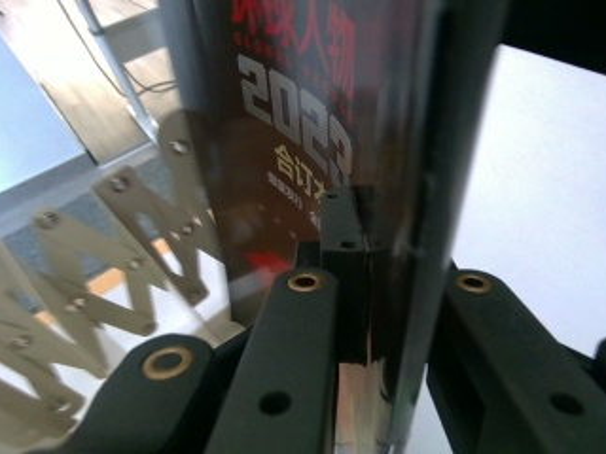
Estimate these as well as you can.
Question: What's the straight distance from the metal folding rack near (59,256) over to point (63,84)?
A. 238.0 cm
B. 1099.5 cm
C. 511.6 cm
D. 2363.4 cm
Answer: A.

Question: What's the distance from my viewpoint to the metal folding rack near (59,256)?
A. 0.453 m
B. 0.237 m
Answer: B.

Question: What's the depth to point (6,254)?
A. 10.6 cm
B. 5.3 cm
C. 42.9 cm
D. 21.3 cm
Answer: D.

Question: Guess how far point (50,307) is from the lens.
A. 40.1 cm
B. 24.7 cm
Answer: B.

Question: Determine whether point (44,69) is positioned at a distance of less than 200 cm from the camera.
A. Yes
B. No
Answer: B.

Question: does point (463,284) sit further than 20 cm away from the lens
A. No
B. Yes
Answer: A.

